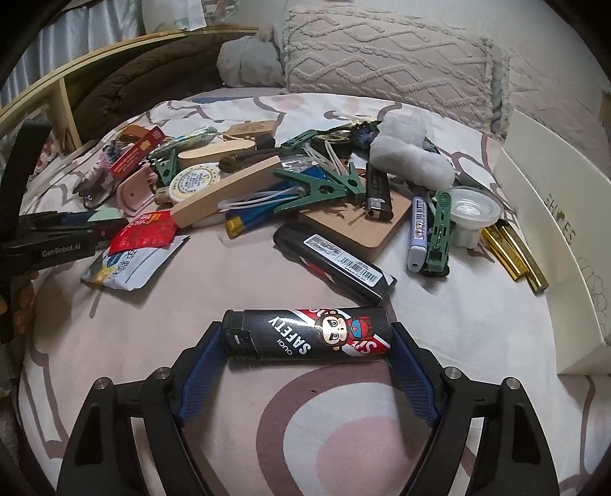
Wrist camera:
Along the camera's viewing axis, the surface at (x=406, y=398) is 90 mm out.
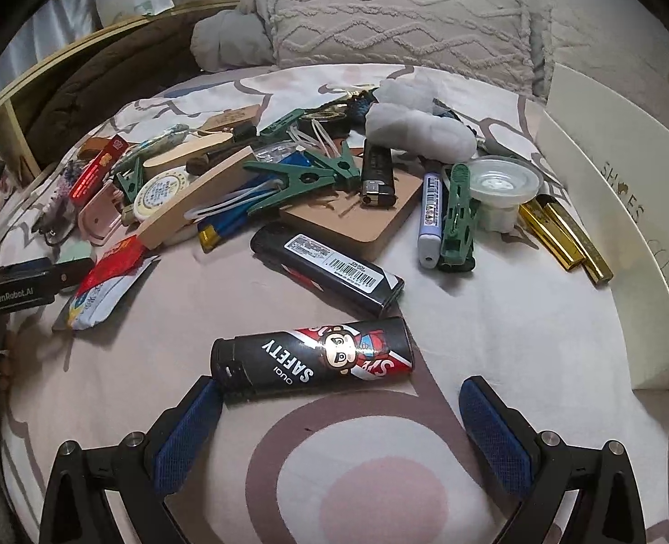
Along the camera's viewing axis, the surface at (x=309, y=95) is 321 mm out.
